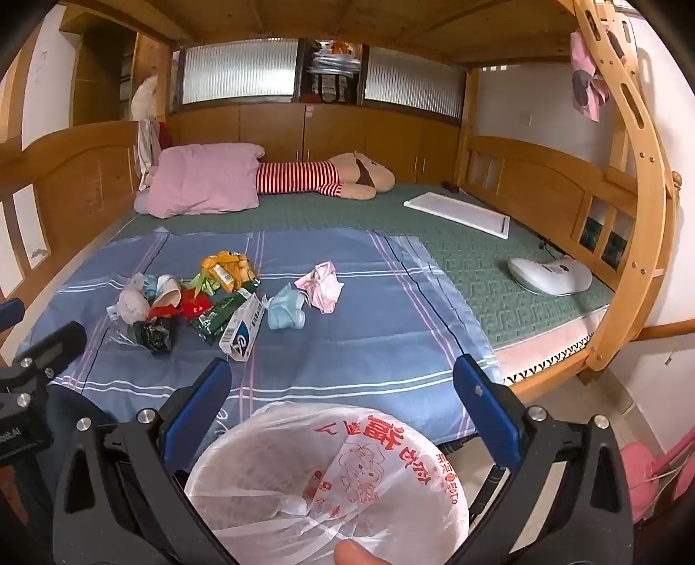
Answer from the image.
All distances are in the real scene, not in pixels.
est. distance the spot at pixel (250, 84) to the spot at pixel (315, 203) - 949 mm
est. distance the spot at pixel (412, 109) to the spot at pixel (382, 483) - 1841 mm
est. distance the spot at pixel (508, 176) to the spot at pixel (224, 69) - 1765 mm
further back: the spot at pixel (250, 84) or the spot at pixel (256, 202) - the spot at pixel (250, 84)
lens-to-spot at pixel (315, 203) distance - 1092 mm
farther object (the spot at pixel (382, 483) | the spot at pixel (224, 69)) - the spot at pixel (224, 69)
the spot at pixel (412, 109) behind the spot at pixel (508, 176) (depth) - 225 mm
